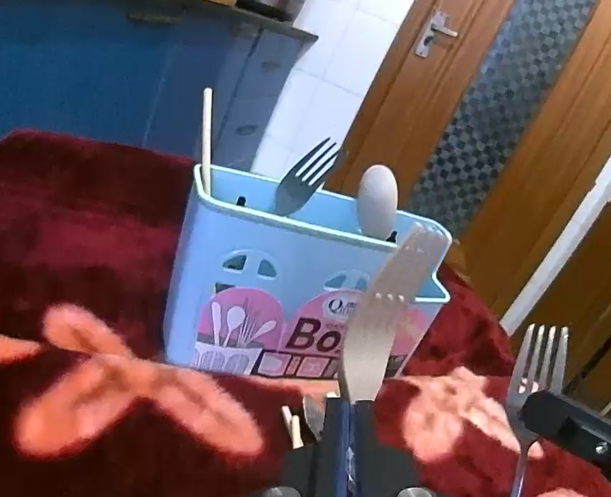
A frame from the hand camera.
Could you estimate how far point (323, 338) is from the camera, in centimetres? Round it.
It's 27 cm away.

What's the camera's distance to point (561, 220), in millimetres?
Roughly 1390 mm.

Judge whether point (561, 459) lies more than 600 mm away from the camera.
No

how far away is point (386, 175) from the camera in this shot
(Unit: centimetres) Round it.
29 cm or so.

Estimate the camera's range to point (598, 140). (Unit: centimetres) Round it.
125 cm from the camera.

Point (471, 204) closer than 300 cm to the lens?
Yes

